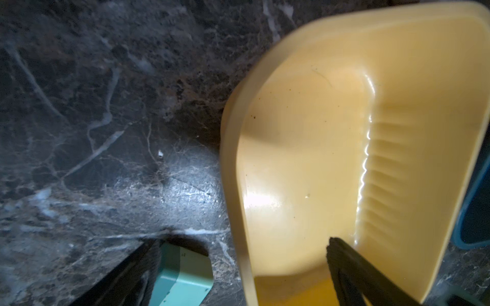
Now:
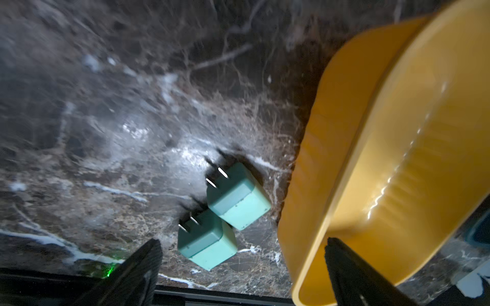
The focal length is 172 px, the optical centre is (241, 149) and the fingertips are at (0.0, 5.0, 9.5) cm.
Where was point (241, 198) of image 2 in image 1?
[167, 292]
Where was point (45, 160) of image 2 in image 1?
out of view
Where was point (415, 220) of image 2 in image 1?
[403, 234]
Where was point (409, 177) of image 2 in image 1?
[379, 186]
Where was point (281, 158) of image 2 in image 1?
[215, 220]
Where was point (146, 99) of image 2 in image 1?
[25, 222]
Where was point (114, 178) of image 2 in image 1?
out of view
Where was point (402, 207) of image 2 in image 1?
[385, 221]
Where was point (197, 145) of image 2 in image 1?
[109, 243]
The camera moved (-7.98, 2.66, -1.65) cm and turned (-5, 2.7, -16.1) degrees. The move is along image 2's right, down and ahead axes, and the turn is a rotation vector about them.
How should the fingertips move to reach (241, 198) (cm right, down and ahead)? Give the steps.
In image 1: (167, 292)
Lens distortion: small
With the camera's turn undone = (167, 292) rotated by (5, -2.7, 16.1) degrees = (128, 246)
Shift in x = 128 − 241 = -113 px
Pixels from centre = 128 − 241 = -113 px
Depth = (focal length × move right − pixels from centre × move ahead) ÷ shift = (172 × (-7.98) − (-113) × (-1.65)) ÷ (-113) = (-1372.56 − 186.45) ÷ (-113) = -1559.01 ÷ (-113) = 13.8 cm
Right of the camera ≈ 0.0 cm
Down from the camera ≈ 3.7 cm
From the fingertips = (right, down, depth) − fingertips = (0.0, 3.7, 13.8) − (0.0, 5.0, 9.5) = (0.0, -1.3, 4.3) cm
Between the fingers? no
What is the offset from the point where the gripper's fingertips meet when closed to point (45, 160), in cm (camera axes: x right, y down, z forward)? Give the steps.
In image 1: out of view, so can't triangulate
Estimated depth ≈ 12.0 cm
Right of the camera = (x − centre x) × depth ÷ focal length = (45 − 241) × 12.0 ÷ 172 = -13.7 cm
Down from the camera = (y − centre y) × depth ÷ focal length = (160 − 149) × 12.0 ÷ 172 = 0.8 cm
From the fingertips = (right, down, depth) − fingertips = (-13.7, 0.8, 12.0) − (0.0, 5.0, 9.5) = (-13.7, -4.2, 2.5) cm
Between the fingers? no
